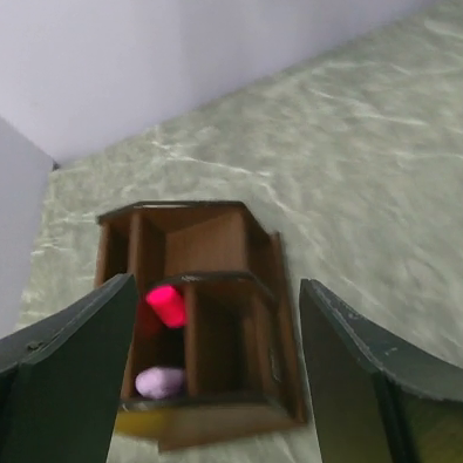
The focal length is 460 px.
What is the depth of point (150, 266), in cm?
40.5
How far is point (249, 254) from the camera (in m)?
0.41
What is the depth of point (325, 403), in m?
0.11
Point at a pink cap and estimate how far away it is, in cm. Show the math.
Pixel: (168, 303)
Edge pixels: (158, 314), (180, 297)
Size in pixels = √((180 - 158)² + (314 - 297)²) = 28 px
Physical size ≈ 2.3 cm
Distance from the camera = focal length · physical size / size in pixels = 460 · 2.3 / 28 = 37.8 cm
